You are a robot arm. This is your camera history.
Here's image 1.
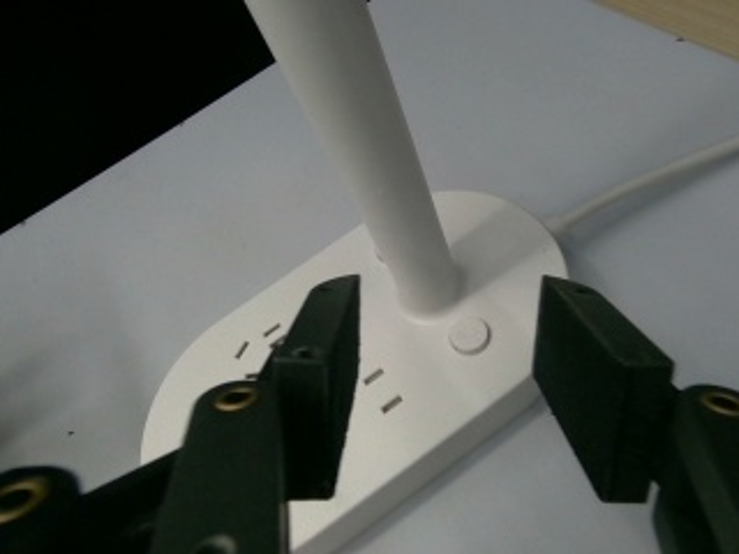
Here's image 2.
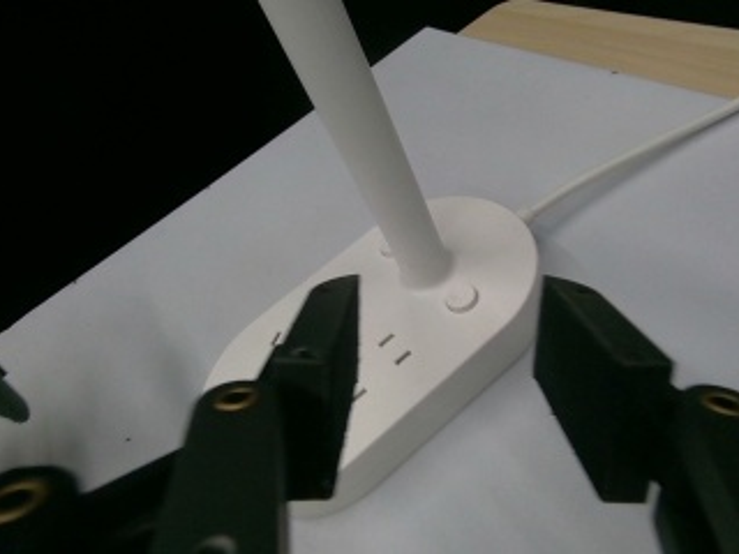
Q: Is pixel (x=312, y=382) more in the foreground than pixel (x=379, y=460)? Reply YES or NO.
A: YES
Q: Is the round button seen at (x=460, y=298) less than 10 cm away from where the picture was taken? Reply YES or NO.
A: NO
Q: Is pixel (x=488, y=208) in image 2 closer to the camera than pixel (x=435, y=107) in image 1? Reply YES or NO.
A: YES
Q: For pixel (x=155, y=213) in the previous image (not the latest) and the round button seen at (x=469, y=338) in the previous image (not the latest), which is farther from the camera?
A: pixel (x=155, y=213) in the previous image (not the latest)
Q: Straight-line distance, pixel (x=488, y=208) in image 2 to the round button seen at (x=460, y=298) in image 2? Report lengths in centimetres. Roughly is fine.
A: about 6 cm
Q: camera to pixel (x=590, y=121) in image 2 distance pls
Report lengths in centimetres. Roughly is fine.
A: about 31 cm
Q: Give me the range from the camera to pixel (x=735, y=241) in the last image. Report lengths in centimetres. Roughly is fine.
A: about 22 cm
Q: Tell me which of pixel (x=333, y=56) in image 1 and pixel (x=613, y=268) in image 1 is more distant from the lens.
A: pixel (x=613, y=268) in image 1
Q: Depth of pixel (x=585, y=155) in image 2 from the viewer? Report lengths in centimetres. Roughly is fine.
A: about 29 cm
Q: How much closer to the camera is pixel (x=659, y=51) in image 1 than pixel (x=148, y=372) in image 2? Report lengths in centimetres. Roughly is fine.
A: 5 cm
